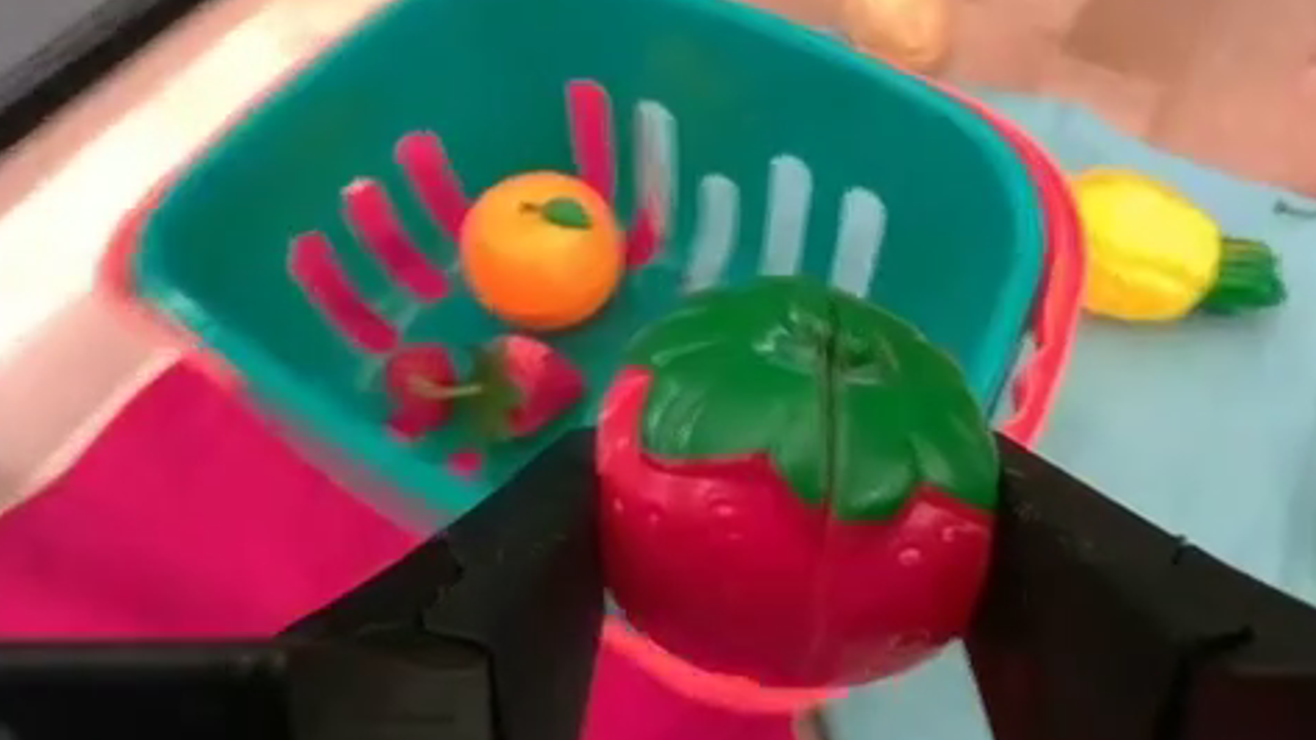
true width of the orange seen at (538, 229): 5.2 cm
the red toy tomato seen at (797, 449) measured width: 3.8 cm
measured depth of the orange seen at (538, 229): 28.7 cm
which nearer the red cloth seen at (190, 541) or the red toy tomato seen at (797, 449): the red toy tomato
